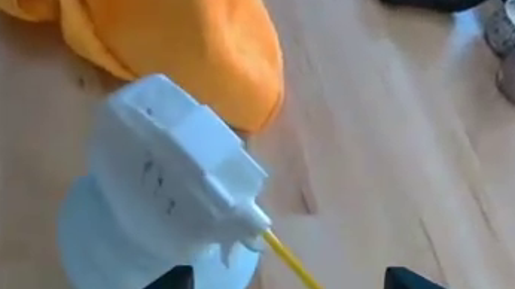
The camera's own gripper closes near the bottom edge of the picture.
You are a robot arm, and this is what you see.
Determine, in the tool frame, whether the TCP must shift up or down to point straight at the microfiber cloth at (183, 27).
up
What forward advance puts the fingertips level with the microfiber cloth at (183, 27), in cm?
25
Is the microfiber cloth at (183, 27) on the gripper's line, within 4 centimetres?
No
